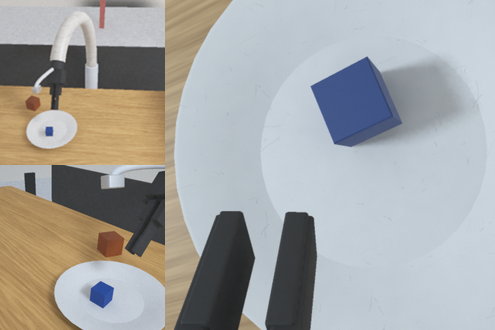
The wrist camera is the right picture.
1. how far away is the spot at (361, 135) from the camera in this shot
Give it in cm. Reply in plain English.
Relative to the camera, the spot at (361, 135) sits at a depth of 19.8 cm.
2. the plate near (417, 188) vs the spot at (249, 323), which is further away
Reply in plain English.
In this photo, of the plate near (417, 188) and the spot at (249, 323), the more distant one is the spot at (249, 323).
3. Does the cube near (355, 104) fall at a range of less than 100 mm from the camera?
no
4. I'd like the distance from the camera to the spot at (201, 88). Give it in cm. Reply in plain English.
Seen from the camera, the spot at (201, 88) lies at a depth of 23.9 cm.
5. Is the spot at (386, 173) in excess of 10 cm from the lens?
yes
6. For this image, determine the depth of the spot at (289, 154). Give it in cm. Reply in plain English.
The spot at (289, 154) appears at a camera distance of 23.6 cm.
